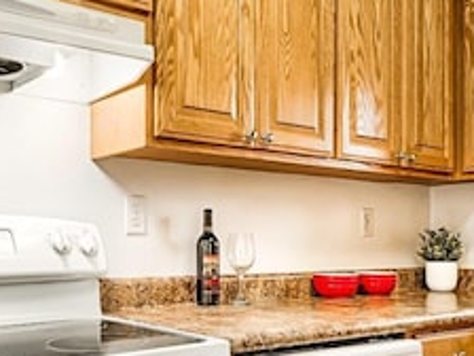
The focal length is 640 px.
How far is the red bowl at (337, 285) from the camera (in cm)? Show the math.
Endpoints: (311, 284), (359, 284)
True size ≈ 17.5 cm
Apparent size = 359 − 311 = 48 px
Distance from the camera = focal length × true size / apparent size = 640 × 17.5 / 48 = 233.3 cm
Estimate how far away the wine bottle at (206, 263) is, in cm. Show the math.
Endpoints: (208, 208), (208, 306)
True size ≈ 30.5 cm
Apparent size = 306 − 208 = 98 px
Distance from the camera = focal length × true size / apparent size = 640 × 30.5 / 98 = 199.2 cm
